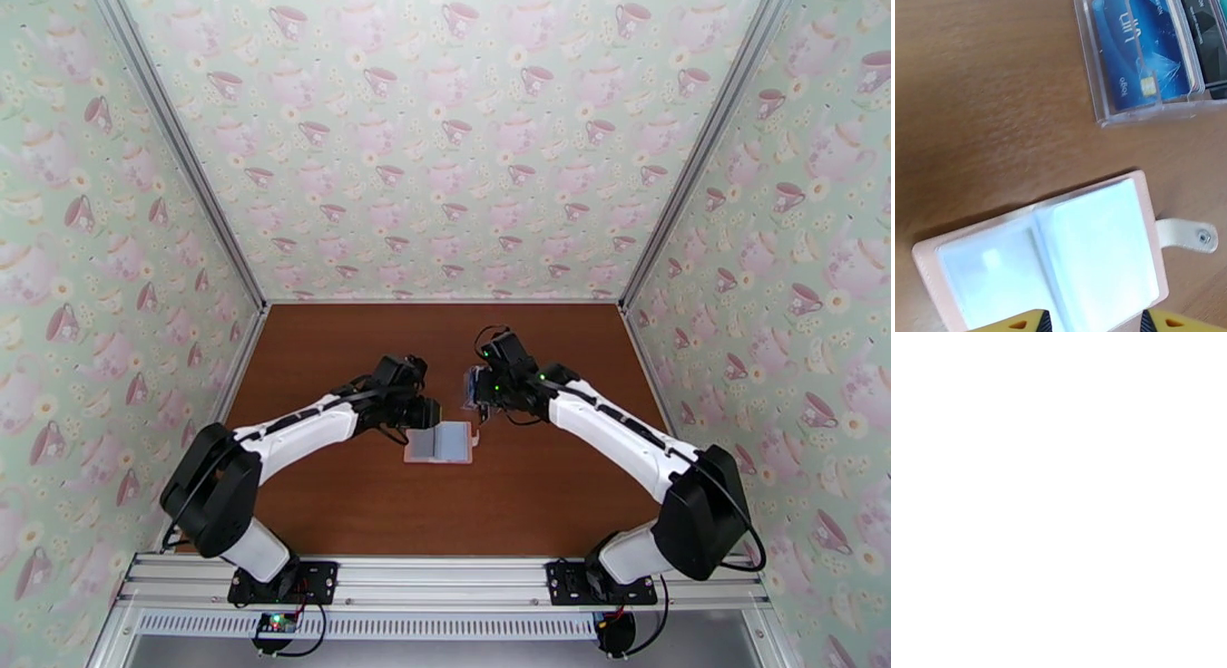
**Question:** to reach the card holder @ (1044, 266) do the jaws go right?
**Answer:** no

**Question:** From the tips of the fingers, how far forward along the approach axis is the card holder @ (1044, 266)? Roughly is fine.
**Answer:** around 7 centimeters

